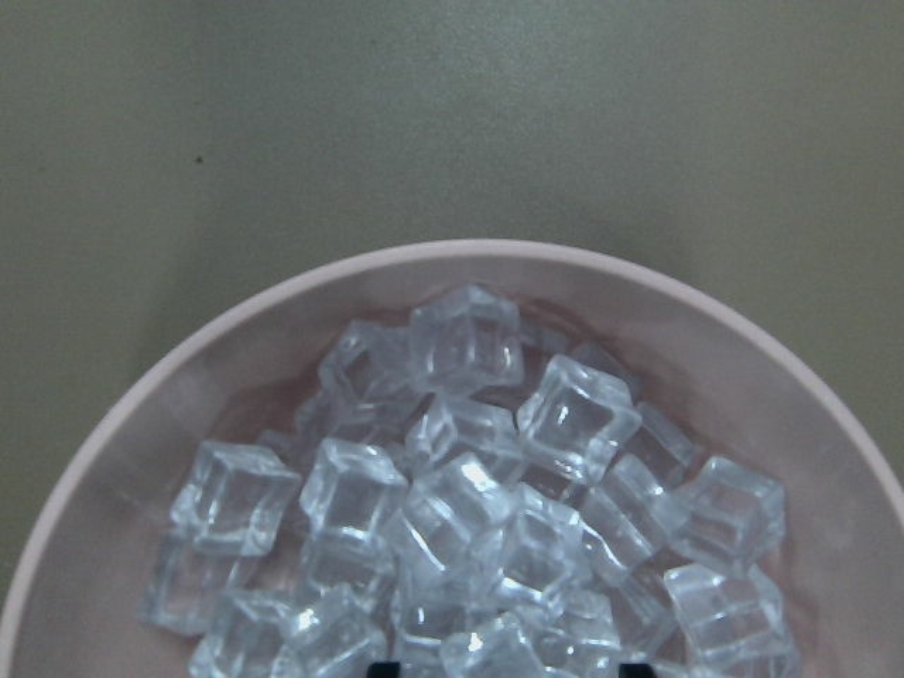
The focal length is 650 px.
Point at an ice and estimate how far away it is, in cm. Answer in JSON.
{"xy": [736, 504], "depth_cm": 17.3}
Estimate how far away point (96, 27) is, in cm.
23.1
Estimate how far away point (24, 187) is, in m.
0.229
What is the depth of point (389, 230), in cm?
23.3
